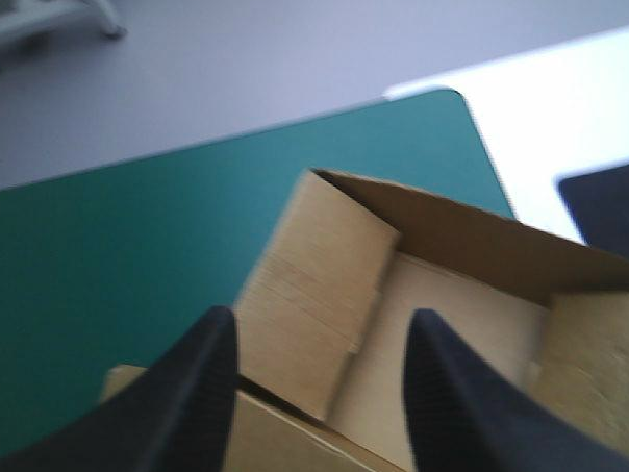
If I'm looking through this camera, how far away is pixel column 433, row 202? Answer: 15.4 inches
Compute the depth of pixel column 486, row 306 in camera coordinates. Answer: 18.2 inches
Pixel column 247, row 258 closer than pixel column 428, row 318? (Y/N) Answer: N
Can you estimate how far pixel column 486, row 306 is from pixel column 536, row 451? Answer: 16.4 inches
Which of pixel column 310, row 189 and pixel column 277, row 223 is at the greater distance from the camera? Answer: pixel column 277, row 223
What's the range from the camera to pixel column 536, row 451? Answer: 2.7 inches
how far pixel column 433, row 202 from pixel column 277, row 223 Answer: 7.9 inches
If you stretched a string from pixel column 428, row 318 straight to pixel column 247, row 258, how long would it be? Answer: 17.0 inches
